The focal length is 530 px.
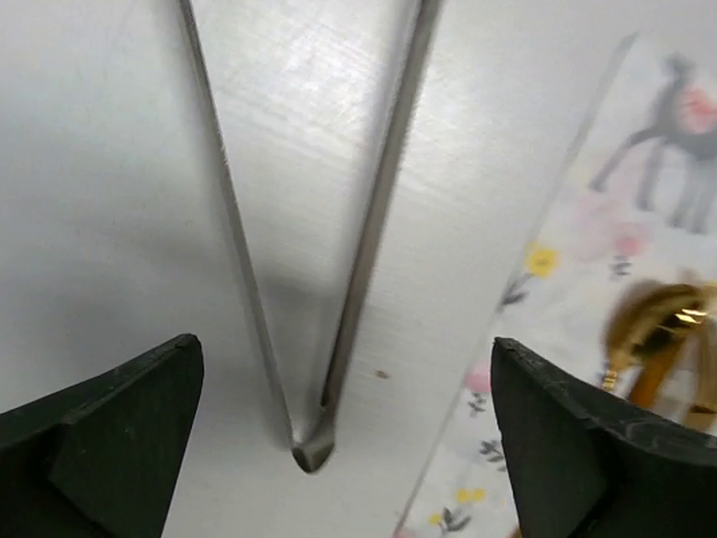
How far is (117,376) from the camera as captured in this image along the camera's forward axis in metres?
0.109

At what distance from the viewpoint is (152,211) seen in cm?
21.2

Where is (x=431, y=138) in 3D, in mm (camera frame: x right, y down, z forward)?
(31, -56, 228)

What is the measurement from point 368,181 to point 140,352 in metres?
0.122

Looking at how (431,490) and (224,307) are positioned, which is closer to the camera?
(224,307)

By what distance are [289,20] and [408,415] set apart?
182 mm

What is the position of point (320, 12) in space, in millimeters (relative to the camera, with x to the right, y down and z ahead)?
(-15, -99, 208)

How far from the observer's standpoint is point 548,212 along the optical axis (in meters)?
0.246

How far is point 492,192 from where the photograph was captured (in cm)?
23.9

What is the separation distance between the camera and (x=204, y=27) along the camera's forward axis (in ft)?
0.658

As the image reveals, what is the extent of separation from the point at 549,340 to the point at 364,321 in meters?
0.096

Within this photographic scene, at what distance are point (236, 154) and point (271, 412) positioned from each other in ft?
0.380

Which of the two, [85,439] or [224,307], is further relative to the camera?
[224,307]

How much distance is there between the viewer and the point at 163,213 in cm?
21.3

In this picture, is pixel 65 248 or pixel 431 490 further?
pixel 431 490

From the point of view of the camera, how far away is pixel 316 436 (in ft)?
0.817

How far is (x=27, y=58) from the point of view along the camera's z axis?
0.628 ft

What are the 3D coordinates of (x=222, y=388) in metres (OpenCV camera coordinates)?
(-0.061, 0.054, 0.234)

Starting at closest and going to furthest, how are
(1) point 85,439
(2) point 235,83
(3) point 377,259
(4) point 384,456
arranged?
(1) point 85,439 < (2) point 235,83 < (3) point 377,259 < (4) point 384,456

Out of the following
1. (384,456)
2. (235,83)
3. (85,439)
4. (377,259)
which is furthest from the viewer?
(384,456)

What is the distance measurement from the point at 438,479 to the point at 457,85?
0.192 m

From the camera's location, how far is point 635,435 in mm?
77
